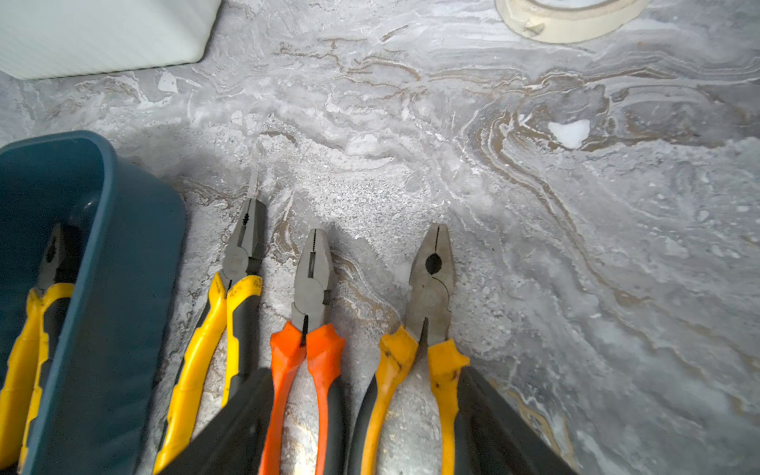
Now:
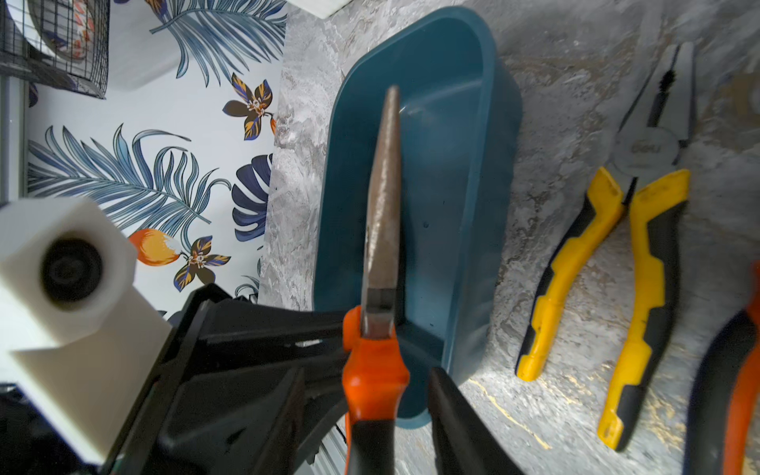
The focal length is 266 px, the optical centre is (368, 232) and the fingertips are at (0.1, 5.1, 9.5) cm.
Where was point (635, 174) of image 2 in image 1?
[231, 278]
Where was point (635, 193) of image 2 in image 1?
[229, 291]
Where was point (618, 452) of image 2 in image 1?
out of view
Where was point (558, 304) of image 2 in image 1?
[190, 389]
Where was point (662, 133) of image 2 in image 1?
[243, 251]
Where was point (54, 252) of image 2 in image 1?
out of view
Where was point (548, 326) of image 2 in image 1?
[179, 413]
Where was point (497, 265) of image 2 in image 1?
[159, 360]
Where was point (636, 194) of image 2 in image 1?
[229, 292]
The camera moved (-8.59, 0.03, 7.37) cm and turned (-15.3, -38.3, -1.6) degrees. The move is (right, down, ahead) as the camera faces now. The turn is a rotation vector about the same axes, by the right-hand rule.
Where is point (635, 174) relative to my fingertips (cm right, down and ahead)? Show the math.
Match in image 1: (231, 278)
Lens distortion: small
Corrected for the turn = (231, 278) rotated by (15.3, 38.3, 1.6) degrees = (421, 202)
Shift in x = 421 - 635 = -214 px
Pixels from centre = 421 - 368 = 53 px
Depth = (focal length * move right - pixels from centre * move ahead) / shift = (266 * (-8.59) - 53 * 7.37) / (-214) = (-2284.94 - 390.61) / (-214) = -2675.55 / (-214) = 12.5 cm
Right of the camera: about 12.6 cm
Down from the camera: about -2.5 cm
From the fingertips = (right, down, depth) - fingertips = (12.6, -2.5, 12.5) - (0.1, 5.1, 9.5) = (12.5, -7.6, 3.0) cm
Between the fingers? no
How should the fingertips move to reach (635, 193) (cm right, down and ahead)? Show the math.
Match in image 1: (229, 291)
Lens distortion: small
Corrected for the turn = (229, 291) rotated by (15.3, 38.3, 1.6) degrees = (420, 213)
Shift in x = 420 - 635 = -215 px
Pixels from centre = 420 - 368 = 52 px
Depth = (focal length * move right - pixels from centre * move ahead) / shift = (266 * (-8.59) - 52 * 7.37) / (-215) = (-2284.94 - 383.24) / (-215) = -2668.18 / (-215) = 12.4 cm
Right of the camera = (x - centre x) * depth / focal length = (635 - 368) * 12.4 / 266 = 12.4 cm
Down from the camera = (y - centre y) * depth / focal length = (193 - 232) * 12.4 / 266 = -1.8 cm
From the fingertips = (right, down, depth) - fingertips = (12.4, -1.8, 12.4) - (0.1, 5.1, 9.5) = (12.3, -6.9, 2.9) cm
Between the fingers? no
